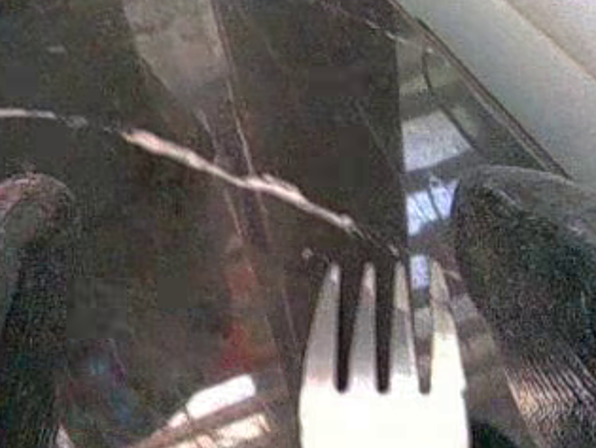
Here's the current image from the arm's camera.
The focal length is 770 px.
(1) Between the surface at 246,405 and the surface at 398,441, what's the distance? Round it.
Solution: ~3 cm
(2) Is the surface at 532,407 nearer the camera than the surface at 426,59, or is it the reverse?
Solution: The surface at 532,407, by the look of it.
(3) the surface at 398,441 vs the surface at 40,414, which is further away
Solution: It would be the surface at 398,441.
(4) Any idea how far the surface at 40,414 is from the surface at 413,314? Round it.
Solution: It comes to 8 cm.
(5) How far does the surface at 426,59 sit from the surface at 515,244? Round it.
Solution: ~11 cm
(6) How far is the surface at 246,405 beyond the surface at 515,244 as seen from the camera? Round it.
Solution: 5 cm, approximately.
(7) Compute the depth of the surface at 413,314 in camera coordinates. Round it.
Solution: The surface at 413,314 sits about 14 cm away.
